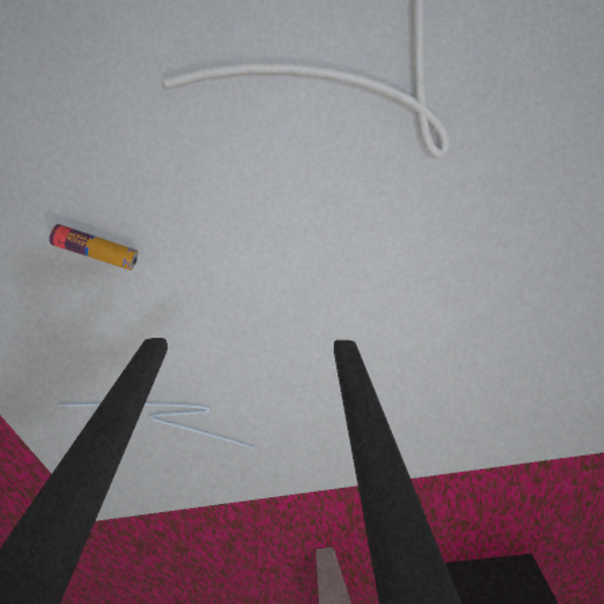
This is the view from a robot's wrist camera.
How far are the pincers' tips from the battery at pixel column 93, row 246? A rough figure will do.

about 24 cm

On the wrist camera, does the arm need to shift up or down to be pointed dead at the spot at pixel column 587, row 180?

up

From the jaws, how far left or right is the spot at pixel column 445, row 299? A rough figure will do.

right: 16 cm

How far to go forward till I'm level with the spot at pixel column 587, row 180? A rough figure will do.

about 20 cm

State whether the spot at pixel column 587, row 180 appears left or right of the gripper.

right

